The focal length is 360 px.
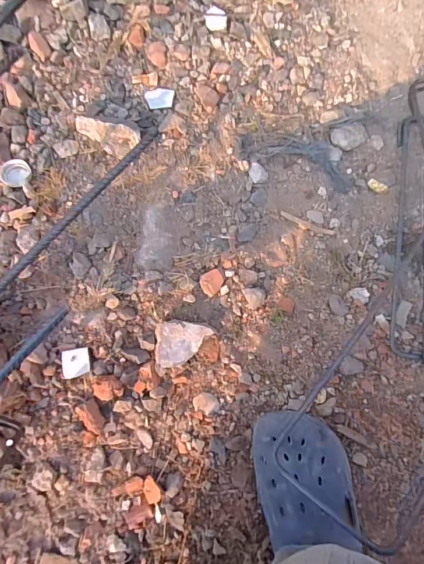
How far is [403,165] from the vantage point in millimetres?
533

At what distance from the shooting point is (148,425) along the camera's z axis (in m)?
0.484

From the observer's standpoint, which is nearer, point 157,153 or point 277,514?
point 277,514

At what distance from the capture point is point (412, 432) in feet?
1.598

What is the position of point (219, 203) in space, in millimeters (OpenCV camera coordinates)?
(11, -114, 528)

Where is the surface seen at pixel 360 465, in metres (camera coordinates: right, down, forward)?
(0.193, 0.239, 0.474)

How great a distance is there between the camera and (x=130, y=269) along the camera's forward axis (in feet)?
1.652

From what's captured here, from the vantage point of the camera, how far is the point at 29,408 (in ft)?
1.554

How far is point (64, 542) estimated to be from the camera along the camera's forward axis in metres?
0.459

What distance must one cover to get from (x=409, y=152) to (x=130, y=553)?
0.658m

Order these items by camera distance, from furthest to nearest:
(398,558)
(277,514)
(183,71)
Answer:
1. (183,71)
2. (398,558)
3. (277,514)

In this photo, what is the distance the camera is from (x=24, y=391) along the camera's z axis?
18.63 inches

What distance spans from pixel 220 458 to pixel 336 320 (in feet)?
0.795

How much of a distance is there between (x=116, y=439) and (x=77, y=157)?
40.0 centimetres

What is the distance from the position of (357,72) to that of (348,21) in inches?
3.62

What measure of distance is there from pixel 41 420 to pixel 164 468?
0.570 feet

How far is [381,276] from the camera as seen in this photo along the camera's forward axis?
0.517 m

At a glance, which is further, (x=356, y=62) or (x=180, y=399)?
(x=356, y=62)

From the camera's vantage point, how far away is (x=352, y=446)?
0.478 meters

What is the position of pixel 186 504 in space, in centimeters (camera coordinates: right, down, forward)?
(-3.3, 28.4, 46.4)

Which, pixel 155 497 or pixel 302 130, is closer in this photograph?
pixel 155 497

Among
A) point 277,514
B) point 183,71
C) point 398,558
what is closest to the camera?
point 277,514

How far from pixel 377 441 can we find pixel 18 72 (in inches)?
28.38
